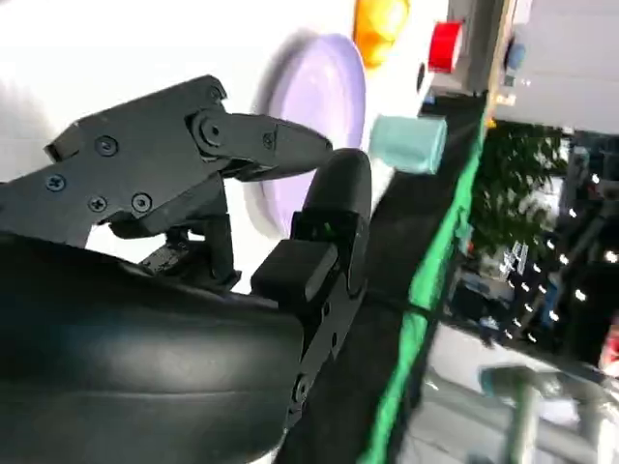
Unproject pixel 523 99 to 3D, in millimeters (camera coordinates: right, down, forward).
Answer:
(1254, -802, 2203)

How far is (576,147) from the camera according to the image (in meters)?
4.325

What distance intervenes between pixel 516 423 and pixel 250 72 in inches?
51.33

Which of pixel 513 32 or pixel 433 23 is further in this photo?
pixel 513 32

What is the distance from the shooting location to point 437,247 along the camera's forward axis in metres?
0.973

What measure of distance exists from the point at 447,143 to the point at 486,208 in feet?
11.081

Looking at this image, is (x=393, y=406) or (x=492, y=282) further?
(x=492, y=282)

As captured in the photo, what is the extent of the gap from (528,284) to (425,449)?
12.872 ft

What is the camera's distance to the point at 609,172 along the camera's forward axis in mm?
4277

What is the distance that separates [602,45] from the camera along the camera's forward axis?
184.1 cm

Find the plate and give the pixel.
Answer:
(319,127)

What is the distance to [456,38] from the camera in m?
0.714

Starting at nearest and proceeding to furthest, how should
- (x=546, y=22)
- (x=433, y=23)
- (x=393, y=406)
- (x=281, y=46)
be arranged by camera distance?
(x=281, y=46), (x=433, y=23), (x=393, y=406), (x=546, y=22)

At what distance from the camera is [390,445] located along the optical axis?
108.4 cm

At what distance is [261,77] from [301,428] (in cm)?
78.1

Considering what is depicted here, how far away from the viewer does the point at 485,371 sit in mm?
1350

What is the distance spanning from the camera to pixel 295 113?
13.40 inches

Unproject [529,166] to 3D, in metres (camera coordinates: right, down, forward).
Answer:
(2.183, -0.685, 3.741)

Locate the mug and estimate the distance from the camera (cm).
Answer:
[408, 144], 53.1 cm
